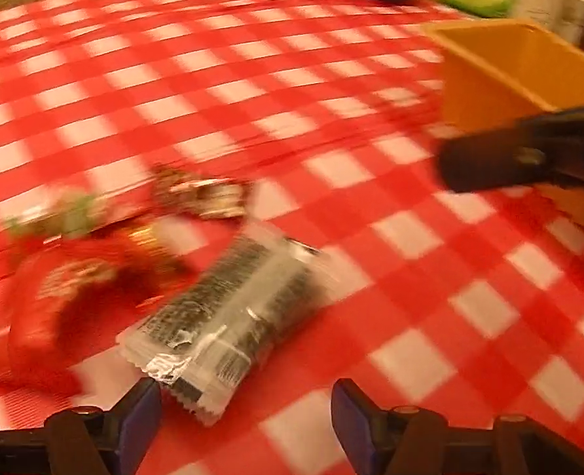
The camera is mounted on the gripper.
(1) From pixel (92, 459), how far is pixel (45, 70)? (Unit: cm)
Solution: I get 33.5 centimetres.
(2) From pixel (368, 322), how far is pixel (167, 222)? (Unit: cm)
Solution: I get 10.4 centimetres.
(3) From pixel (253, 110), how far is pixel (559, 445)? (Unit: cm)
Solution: I get 27.4 centimetres.
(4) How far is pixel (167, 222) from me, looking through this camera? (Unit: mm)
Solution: It's about 226 millimetres away.
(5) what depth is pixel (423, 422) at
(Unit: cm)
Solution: Depth: 9.4 centimetres.
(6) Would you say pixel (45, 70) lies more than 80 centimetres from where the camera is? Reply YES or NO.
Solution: NO
